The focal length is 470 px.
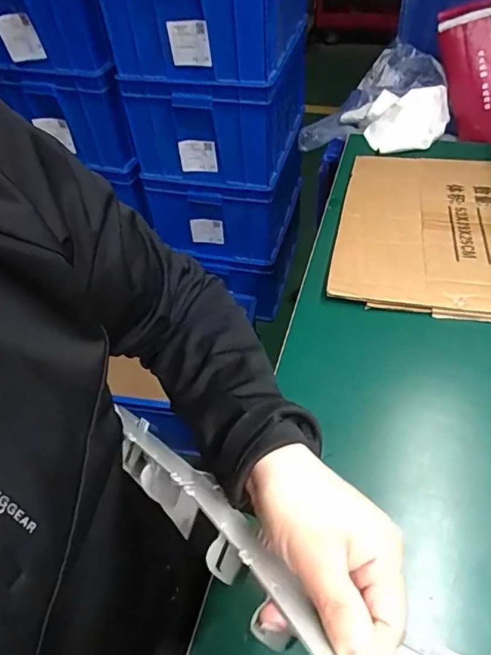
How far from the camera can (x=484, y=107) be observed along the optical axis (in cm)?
87.0

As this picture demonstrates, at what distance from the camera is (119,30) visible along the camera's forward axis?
1.086m

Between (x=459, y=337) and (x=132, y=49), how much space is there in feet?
3.325

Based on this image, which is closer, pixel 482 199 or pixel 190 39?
pixel 482 199

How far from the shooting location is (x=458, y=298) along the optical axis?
0.620m

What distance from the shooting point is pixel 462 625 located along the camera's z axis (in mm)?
404

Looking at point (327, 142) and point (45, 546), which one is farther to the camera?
point (327, 142)

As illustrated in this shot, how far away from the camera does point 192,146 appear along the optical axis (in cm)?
126.1

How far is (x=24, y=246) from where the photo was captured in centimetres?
21.8

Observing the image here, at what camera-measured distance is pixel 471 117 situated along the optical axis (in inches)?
35.43

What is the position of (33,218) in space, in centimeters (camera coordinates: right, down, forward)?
(-10.1, -5.2, 22.2)

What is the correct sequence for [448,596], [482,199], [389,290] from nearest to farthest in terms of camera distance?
[448,596] → [389,290] → [482,199]

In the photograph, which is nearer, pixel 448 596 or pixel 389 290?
pixel 448 596

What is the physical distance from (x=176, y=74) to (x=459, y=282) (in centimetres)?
87.0

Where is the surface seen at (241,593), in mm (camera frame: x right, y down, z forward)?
(-4, 236, 425)

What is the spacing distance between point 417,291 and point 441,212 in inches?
7.35

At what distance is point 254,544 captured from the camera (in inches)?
10.32

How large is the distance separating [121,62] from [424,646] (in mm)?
1270

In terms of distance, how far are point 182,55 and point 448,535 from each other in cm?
110.3

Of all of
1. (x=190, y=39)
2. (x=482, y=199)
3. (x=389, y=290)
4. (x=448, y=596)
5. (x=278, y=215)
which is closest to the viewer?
(x=448, y=596)

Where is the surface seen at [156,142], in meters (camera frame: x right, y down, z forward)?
(-0.244, -0.508, 1.269)

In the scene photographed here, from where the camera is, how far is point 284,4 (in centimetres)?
110.6

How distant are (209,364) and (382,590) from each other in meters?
0.177
